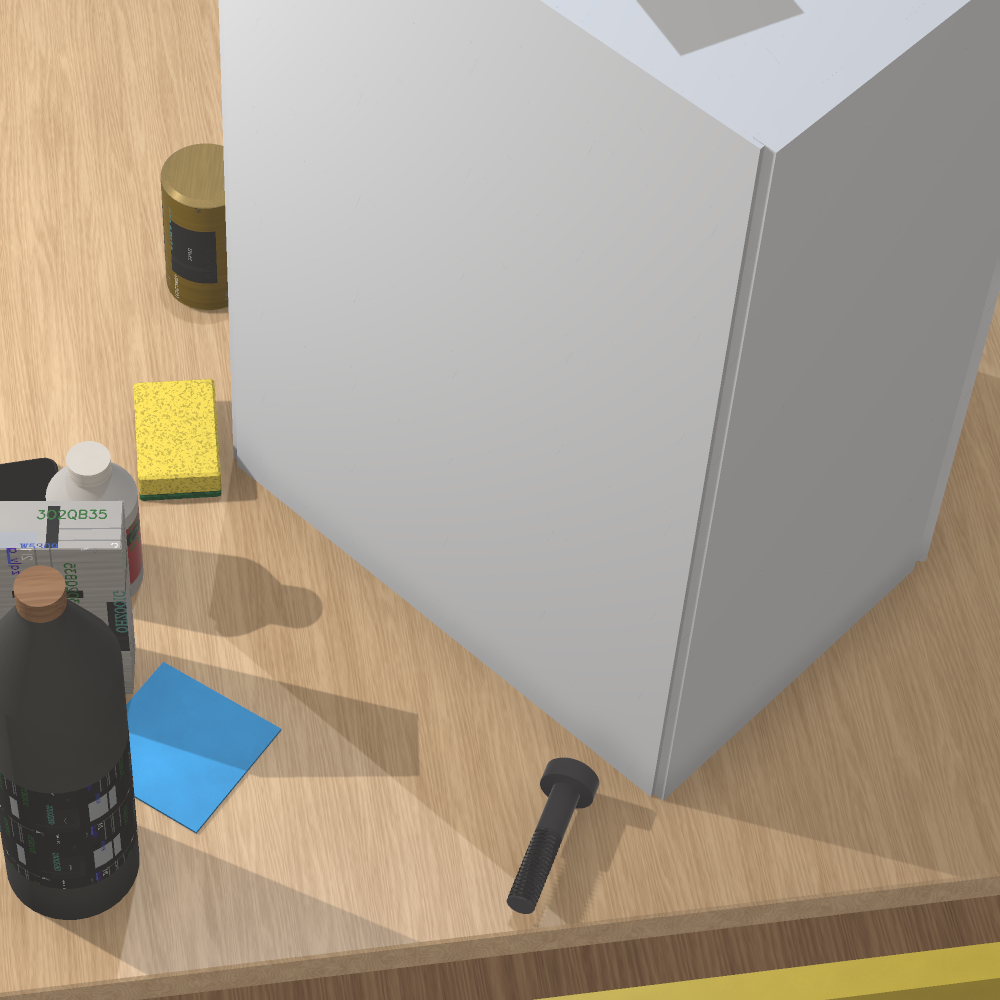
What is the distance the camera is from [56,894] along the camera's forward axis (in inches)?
75.81

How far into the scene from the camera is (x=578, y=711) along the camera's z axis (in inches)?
80.09

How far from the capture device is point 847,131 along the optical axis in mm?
1590

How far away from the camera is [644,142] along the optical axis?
1.605 m

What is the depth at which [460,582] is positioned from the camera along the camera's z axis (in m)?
2.048

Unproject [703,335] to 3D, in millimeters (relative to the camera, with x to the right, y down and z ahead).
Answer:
(114, -92, 1670)

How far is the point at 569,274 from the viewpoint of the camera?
5.678 ft

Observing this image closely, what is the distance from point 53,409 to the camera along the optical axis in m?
2.214

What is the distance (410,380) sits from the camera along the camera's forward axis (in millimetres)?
1935

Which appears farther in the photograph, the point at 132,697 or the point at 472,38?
the point at 132,697

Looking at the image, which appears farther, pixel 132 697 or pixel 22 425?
pixel 22 425

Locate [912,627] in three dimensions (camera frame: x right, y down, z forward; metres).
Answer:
(0.295, 0.091, 2.131)

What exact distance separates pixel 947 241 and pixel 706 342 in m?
0.219

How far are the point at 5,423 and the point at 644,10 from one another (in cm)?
77.9

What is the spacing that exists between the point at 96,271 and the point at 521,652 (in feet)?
1.645

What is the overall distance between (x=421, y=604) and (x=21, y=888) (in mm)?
355

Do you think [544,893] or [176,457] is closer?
[544,893]
